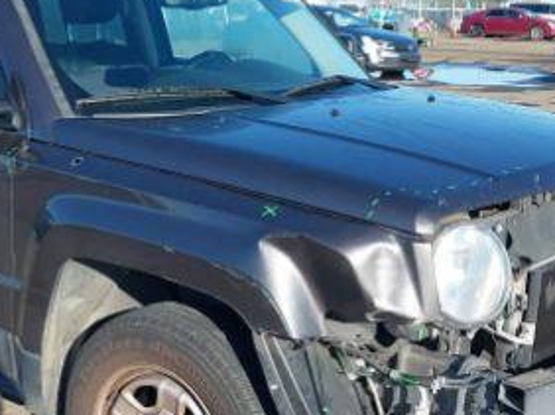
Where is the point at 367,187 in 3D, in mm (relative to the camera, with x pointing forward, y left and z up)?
(2833, -238, 52)

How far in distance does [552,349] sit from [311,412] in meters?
0.88

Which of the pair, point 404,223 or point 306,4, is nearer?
point 404,223

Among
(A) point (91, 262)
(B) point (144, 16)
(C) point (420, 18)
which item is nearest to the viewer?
(A) point (91, 262)

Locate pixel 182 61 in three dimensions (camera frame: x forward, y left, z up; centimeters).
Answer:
(389, 36, 54)

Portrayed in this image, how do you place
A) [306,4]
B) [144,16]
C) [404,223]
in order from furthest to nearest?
[306,4]
[144,16]
[404,223]

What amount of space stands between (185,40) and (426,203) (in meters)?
1.60

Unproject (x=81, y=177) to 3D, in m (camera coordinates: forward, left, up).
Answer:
(3.22, 0.61, 0.09)

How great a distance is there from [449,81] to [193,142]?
1835 centimetres

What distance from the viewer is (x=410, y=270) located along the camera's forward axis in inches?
108

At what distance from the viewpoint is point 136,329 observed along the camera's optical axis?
316cm

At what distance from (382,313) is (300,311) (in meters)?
0.21

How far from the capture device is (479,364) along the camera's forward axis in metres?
2.89

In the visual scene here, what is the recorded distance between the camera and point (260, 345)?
9.32ft

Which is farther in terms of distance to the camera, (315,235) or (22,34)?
(22,34)

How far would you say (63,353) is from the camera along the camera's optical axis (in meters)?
3.50

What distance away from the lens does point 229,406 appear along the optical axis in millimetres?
2970

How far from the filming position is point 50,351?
11.3 ft

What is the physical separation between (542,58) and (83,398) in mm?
30775

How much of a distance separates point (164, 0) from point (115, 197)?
1.31 meters

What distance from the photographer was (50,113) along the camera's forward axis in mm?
3373

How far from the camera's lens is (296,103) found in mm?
3747

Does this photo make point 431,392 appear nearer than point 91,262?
Yes
